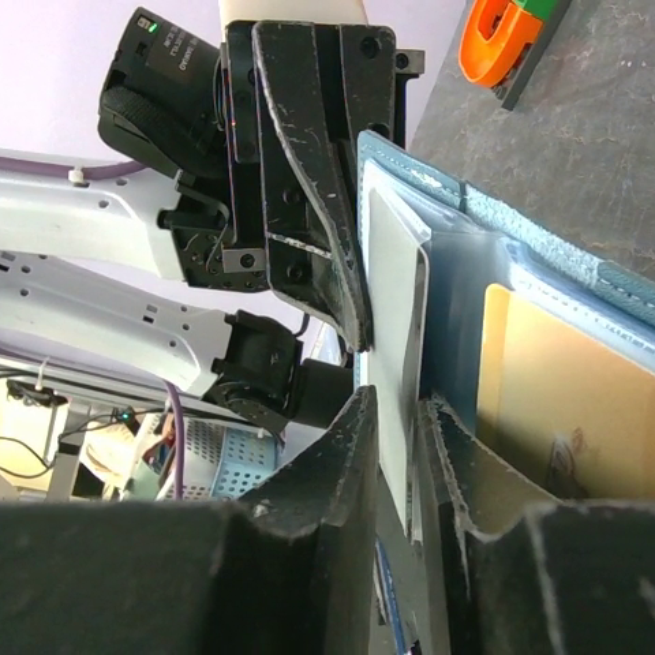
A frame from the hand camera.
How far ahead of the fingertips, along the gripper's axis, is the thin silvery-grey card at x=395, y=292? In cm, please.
1.7 centimetres
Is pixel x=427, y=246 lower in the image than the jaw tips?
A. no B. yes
A
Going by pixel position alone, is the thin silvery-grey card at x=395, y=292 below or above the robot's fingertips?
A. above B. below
A
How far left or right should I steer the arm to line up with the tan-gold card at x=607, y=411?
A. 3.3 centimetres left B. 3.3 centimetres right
B
